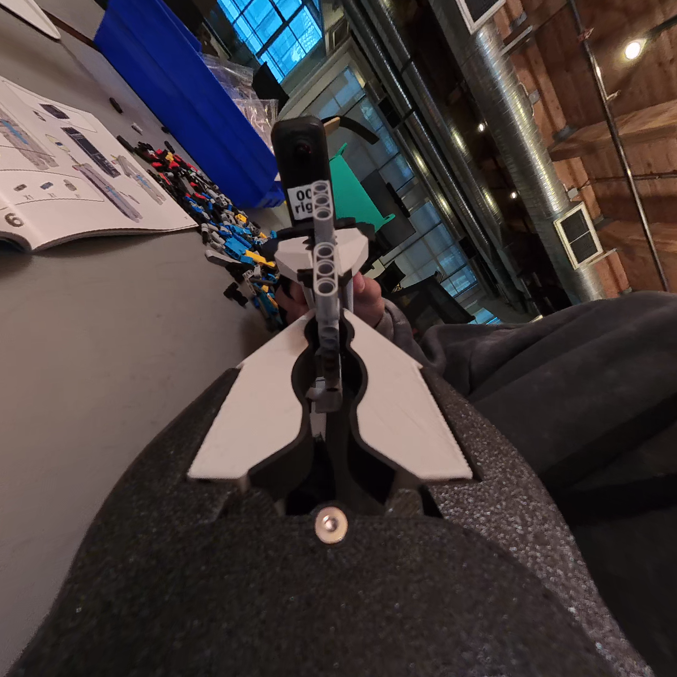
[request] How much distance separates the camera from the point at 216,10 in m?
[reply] 4.32 m
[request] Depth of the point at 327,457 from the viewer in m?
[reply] 0.26 m
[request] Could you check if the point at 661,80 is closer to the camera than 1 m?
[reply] No
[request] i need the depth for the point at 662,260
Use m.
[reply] 3.15 m
